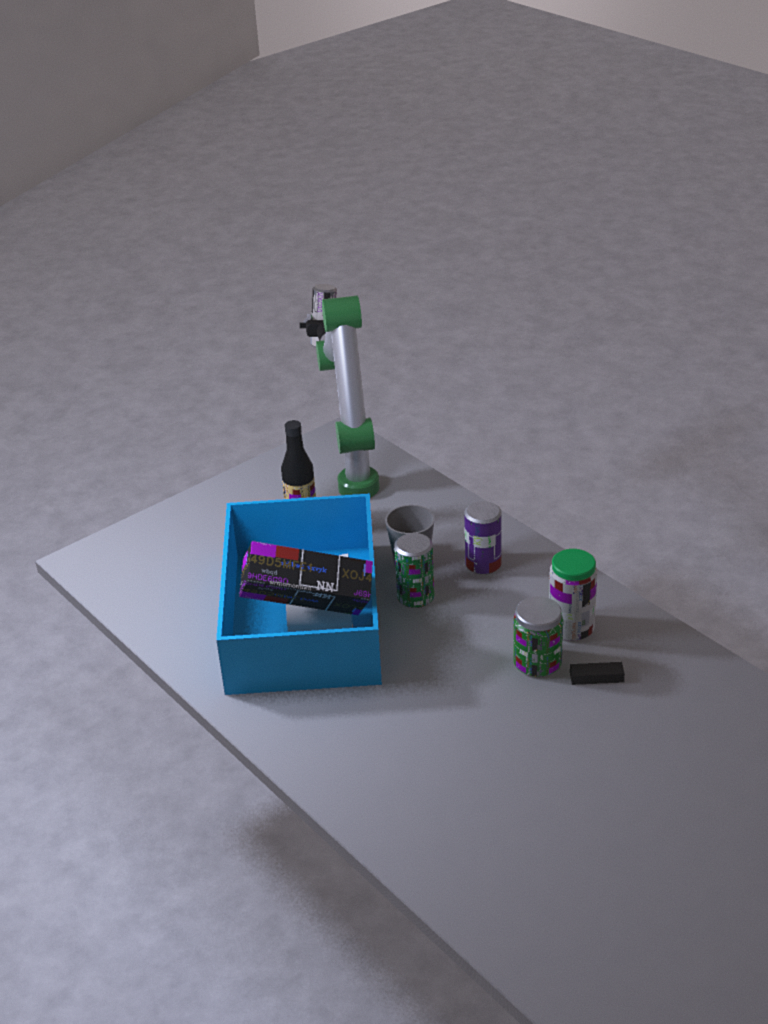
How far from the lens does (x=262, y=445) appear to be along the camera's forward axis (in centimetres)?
437.6

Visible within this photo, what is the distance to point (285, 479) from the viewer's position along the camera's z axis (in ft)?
8.685

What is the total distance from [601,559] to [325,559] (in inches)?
64.85

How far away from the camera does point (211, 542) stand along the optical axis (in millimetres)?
2711

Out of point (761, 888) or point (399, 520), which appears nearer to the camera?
point (761, 888)

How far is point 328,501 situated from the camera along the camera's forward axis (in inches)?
102.52

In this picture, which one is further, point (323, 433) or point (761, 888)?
point (323, 433)

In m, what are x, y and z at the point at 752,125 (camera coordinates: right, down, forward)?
(1.612, -1.691, 6.277)

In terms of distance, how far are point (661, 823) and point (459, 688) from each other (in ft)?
1.359

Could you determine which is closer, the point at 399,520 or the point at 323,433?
the point at 399,520

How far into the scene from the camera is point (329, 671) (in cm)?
234.7

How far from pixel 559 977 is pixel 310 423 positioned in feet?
9.054

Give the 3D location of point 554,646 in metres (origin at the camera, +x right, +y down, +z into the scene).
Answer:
(0.277, 0.218, 2.330)

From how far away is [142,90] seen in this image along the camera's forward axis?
6.593 metres

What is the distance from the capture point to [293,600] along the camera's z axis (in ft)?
7.729

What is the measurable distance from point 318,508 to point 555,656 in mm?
538

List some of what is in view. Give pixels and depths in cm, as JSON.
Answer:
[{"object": "box", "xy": [306, 578], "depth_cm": 231.8}, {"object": "can", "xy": [483, 537], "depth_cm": 253.8}]

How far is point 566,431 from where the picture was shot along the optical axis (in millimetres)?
4358
